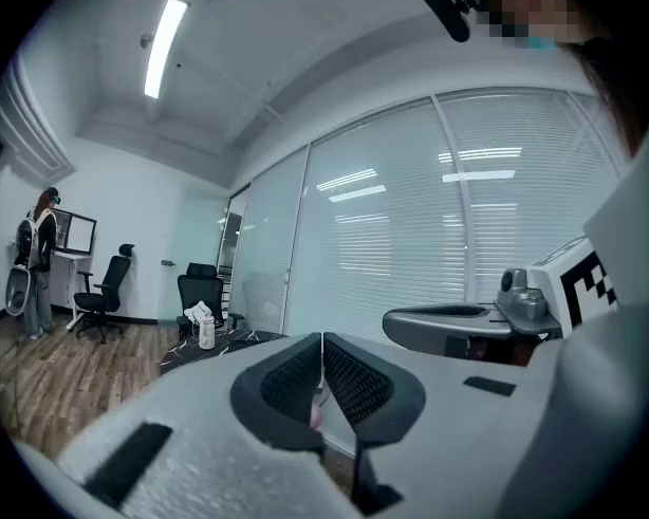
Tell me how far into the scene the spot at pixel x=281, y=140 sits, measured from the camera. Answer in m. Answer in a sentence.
The spot at pixel x=281, y=140 sits 1.76 m from the camera.
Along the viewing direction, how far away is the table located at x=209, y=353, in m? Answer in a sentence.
The photo places the table located at x=209, y=353 at a depth of 0.62 m.
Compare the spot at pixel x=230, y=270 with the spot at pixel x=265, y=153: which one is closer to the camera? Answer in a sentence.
When the spot at pixel x=230, y=270 and the spot at pixel x=265, y=153 are compared by distance to the camera, the closer is the spot at pixel x=265, y=153.
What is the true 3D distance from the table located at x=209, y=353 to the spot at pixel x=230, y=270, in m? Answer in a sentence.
The straight-line distance between the table located at x=209, y=353 and the spot at pixel x=230, y=270 is 2.39 m.
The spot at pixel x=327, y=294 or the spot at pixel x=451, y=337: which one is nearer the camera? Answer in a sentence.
Depth-wise, of the spot at pixel x=327, y=294 and the spot at pixel x=451, y=337, the nearer is the spot at pixel x=451, y=337.
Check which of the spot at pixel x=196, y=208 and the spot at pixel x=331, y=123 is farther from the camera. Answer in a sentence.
Comparing the spot at pixel x=331, y=123 and the spot at pixel x=196, y=208, the more distant object is the spot at pixel x=196, y=208.
